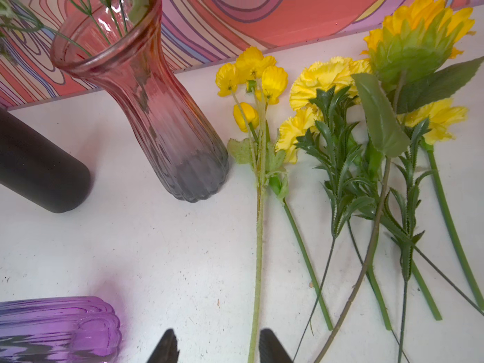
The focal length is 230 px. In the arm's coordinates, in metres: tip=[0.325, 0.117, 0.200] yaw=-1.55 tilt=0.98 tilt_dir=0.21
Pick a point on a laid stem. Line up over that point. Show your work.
Laid stem: pixel (454, 237)
Going straight down, the gripper lands at: (264, 342)
Error right in the picture ≈ 0.201 m
Error up in the picture ≈ 0.090 m
Picture right, in the arm's axes = (cos(yaw), sin(yaw)) = (cos(-1.55), sin(-1.55)) = (0.021, -1.000)
Picture up, in the arm's axes = (-sin(yaw), cos(yaw)) = (1.000, 0.021)
Move = error right × picture right + error up × picture up = 0.201 × (0.021, -1.000) + 0.090 × (1.000, 0.021) = (0.094, -0.199) m
Goal = tip + move = (0.325, 0.117) + (0.094, -0.199) = (0.419, -0.082) m
Distance to move = √(0.094² + (-0.199)²) = 0.220 m
Already lined up (within 0.02 m)? 0.220 ≥ 0.02, so no
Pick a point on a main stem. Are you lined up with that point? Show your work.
Main stem: pixel (387, 170)
Going straight down, the gripper lands at: (264, 342)
Error right in the picture ≈ 0.145 m
Error up in the picture ≈ 0.150 m
Picture right, in the arm's axes = (cos(yaw), sin(yaw)) = (cos(-1.55), sin(-1.55)) = (0.021, -1.000)
Picture up, in the arm's axes = (-sin(yaw), cos(yaw)) = (1.000, 0.021)
Move = error right × picture right + error up × picture up = 0.145 × (0.021, -1.000) + 0.150 × (1.000, 0.021) = (0.153, -0.142) m
Goal = tip + move = (0.325, 0.117) + (0.153, -0.142) = (0.478, -0.025) m
Distance to move = √(0.153² + (-0.142)²) = 0.209 m
Lined up (within 0.02 m)? 0.209 ≥ 0.02, so no
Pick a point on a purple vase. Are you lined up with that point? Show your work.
Purple vase: pixel (24, 353)
Going straight down, the gripper lands at: (264, 342)
Error right in the picture ≈ -0.201 m
Error up in the picture ≈ -0.010 m
Picture right, in the arm's axes = (cos(yaw), sin(yaw)) = (cos(-1.55), sin(-1.55)) = (0.021, -1.000)
Picture up, in the arm's axes = (-sin(yaw), cos(yaw)) = (1.000, 0.021)
Move = error right × picture right + error up × picture up = -0.201 × (0.021, -1.000) + (-0.010) × (1.000, 0.021) = (-0.014, 0.201) m
Goal = tip + move = (0.325, 0.117) + (-0.014, 0.201) = (0.311, 0.318) m
Distance to move = √((-0.014)² + 0.201²) = 0.201 m
Lined up (within 0.02 m)? 0.201 ≥ 0.02, so no
